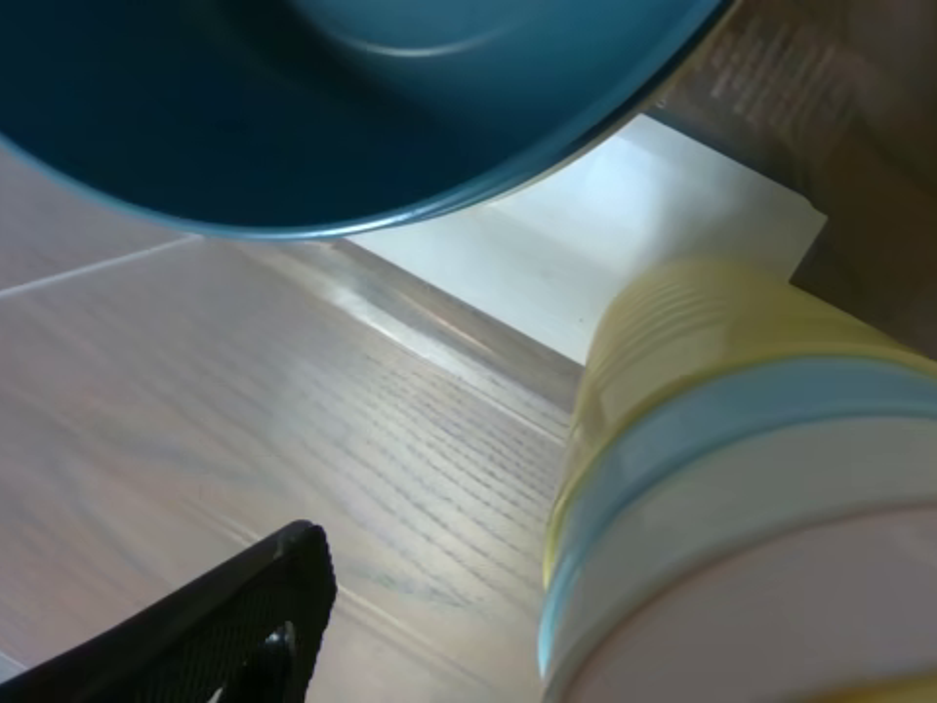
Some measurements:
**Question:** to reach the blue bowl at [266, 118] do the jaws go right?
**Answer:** No.

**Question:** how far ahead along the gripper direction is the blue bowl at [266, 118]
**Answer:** Around 0.074 m forward.

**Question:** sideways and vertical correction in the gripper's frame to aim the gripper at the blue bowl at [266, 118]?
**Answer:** The gripper should go 0.062 m left and 0.060 m up.

